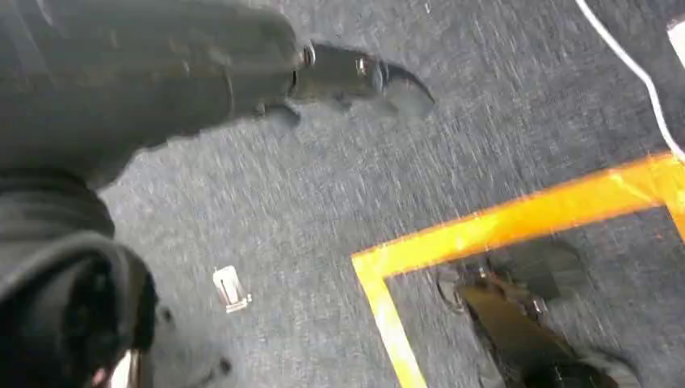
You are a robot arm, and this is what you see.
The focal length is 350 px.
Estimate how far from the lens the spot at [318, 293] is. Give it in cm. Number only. 84.9
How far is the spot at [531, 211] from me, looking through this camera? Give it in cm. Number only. 57.0
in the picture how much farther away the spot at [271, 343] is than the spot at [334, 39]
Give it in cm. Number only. 26.4
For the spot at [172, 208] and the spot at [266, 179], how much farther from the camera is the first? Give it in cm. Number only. 23.3
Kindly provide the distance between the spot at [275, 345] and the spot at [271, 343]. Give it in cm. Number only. 1.3
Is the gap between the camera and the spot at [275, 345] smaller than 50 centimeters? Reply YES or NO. NO
